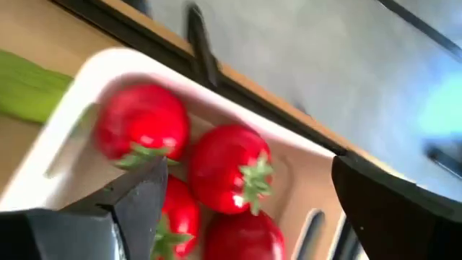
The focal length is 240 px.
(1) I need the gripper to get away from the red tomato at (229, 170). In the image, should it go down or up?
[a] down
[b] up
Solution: b
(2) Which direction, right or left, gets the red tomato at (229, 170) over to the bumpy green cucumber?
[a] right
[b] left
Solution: b
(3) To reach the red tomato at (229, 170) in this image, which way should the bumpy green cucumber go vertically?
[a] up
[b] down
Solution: b
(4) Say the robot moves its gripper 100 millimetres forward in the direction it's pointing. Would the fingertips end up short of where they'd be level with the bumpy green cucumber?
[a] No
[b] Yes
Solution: a
